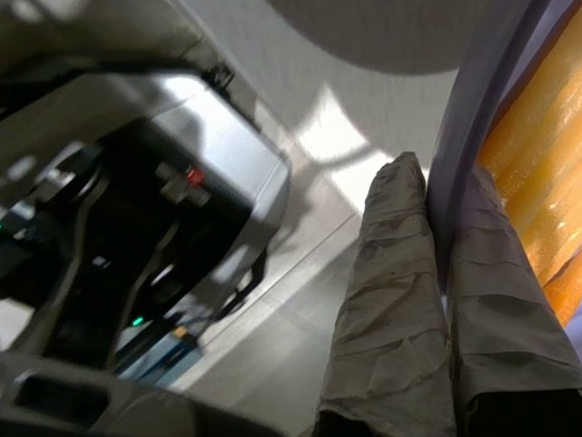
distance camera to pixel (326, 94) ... 25.3 centimetres
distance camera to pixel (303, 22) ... 23.1 centimetres
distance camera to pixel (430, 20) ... 25.0 centimetres
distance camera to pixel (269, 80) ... 24.0 centimetres
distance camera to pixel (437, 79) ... 27.1 centimetres
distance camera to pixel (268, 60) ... 23.5 centimetres
